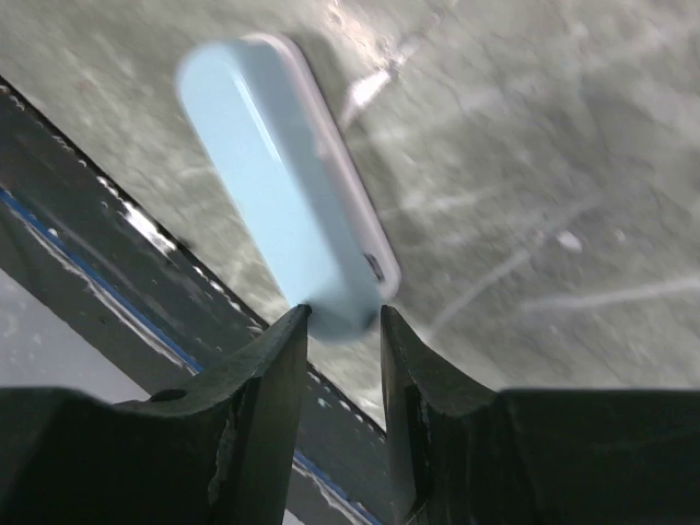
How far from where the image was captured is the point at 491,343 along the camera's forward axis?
0.587 ft

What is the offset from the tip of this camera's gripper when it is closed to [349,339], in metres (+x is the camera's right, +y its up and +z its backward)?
(0.002, -0.009, -0.001)

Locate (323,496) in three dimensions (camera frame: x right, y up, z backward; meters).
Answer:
(-0.022, -0.147, -0.268)

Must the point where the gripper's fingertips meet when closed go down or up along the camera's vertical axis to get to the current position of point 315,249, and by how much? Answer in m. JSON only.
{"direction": "up", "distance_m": 0.022}

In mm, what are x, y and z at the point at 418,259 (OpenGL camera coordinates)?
(24, 0, -171)

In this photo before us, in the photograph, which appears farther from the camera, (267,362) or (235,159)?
(235,159)

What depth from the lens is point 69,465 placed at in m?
0.035

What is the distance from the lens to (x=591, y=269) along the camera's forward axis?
0.494ft

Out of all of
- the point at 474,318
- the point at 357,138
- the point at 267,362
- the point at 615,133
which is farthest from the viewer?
the point at 474,318

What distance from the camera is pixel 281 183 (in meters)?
0.128

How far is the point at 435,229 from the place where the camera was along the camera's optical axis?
6.39 inches

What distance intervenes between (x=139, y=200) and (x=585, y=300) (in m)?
0.199

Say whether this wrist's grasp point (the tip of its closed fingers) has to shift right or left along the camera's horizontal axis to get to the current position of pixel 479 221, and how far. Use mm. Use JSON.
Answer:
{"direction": "right", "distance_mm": 49}

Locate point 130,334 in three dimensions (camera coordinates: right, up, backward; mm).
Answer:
(-133, -43, -251)

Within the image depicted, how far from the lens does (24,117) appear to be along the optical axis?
201mm

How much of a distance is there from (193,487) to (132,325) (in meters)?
0.217

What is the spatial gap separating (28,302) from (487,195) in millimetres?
286

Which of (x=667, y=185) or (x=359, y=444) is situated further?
(x=359, y=444)

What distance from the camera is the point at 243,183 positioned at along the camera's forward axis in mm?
132

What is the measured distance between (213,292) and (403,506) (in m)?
0.162

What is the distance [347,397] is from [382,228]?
101 millimetres

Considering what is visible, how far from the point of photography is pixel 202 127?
0.128 meters

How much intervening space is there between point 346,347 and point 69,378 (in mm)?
225

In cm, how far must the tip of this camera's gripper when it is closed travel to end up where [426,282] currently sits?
4.3

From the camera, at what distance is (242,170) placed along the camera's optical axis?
13.0cm

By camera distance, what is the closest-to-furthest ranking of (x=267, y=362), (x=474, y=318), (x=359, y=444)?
1. (x=267, y=362)
2. (x=474, y=318)
3. (x=359, y=444)

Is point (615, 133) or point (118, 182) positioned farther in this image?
point (118, 182)
